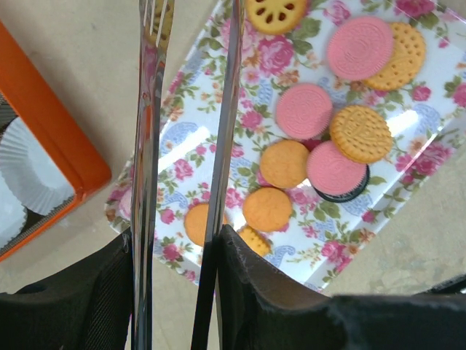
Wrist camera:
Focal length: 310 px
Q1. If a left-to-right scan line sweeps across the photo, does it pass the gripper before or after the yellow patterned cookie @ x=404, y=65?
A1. before

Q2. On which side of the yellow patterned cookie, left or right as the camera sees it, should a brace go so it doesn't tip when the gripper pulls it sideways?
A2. left

